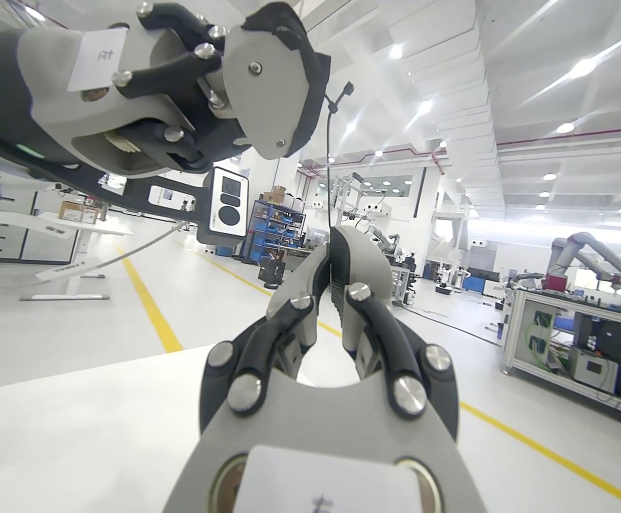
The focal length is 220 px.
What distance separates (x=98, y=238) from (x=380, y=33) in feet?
17.63

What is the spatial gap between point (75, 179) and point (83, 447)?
0.31 m

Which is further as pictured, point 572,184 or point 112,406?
point 572,184

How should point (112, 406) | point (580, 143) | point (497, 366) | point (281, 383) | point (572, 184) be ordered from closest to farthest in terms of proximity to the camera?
1. point (281, 383)
2. point (112, 406)
3. point (497, 366)
4. point (580, 143)
5. point (572, 184)

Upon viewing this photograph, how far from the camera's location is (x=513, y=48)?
2981 mm

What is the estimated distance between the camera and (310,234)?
444.3 cm

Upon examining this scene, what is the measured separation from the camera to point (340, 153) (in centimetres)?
629.5

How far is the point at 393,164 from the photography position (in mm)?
6509

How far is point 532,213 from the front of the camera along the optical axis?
588.4cm

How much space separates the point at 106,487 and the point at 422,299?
5.62 m

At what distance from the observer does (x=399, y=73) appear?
132.92 inches

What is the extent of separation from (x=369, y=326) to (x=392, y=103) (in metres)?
4.74

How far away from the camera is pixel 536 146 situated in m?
4.48

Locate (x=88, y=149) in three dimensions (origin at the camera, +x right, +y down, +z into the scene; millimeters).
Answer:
(-111, -42, 100)

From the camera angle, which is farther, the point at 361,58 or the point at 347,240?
the point at 361,58

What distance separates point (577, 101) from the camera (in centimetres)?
342.2

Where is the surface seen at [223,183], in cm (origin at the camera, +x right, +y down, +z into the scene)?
(-9.7, -5.2, 19.8)

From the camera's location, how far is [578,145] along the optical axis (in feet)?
13.91

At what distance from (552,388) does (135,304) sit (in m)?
4.17

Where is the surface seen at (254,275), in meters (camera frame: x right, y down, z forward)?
(-1.439, 0.675, 4.161)

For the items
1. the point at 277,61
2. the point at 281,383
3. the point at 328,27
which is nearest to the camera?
the point at 281,383

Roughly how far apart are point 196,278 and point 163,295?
2.783 feet

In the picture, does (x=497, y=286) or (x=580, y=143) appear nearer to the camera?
(x=580, y=143)
